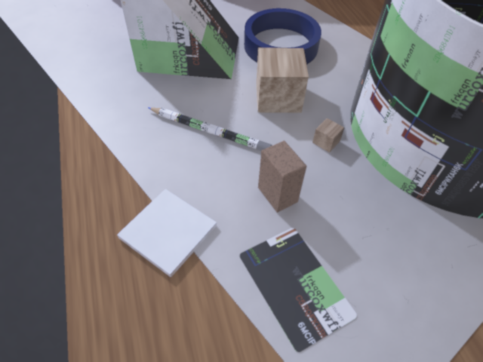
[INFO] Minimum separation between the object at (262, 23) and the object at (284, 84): 2.6 cm
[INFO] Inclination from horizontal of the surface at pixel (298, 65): 0 deg
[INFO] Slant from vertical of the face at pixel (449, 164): 1 deg
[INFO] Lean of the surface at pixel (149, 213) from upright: 90 deg
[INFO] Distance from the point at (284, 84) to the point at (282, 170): 12.2 cm
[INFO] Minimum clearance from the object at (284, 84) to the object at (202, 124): 4.2 cm
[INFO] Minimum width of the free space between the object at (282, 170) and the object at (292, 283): 1.9 cm
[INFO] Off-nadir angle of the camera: 37 deg
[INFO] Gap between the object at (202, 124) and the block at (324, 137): 4.2 cm
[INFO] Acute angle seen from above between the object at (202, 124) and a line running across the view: 24 deg
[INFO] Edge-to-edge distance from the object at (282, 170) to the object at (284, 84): 8.8 cm
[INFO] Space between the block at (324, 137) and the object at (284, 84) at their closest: 3.4 cm
